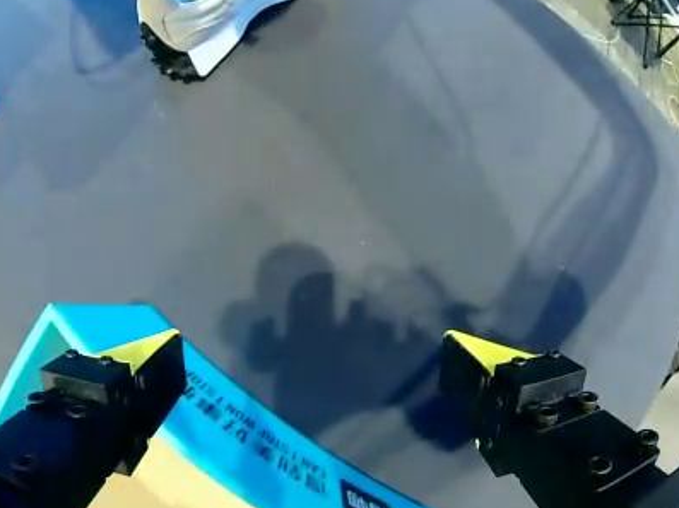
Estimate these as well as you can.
[INFO] which farther point [371, 94] vs point [72, 366]: Point [371, 94].
[INFO] measured depth of point [484, 318]: 33 centimeters.
[INFO] point [267, 5] depth value: 34 centimeters.
[INFO] real distance point [159, 413] to point [127, 298]: 27 centimeters.
[INFO] farther from viewpoint point [159, 413] vs point [267, 288]: Point [267, 288].
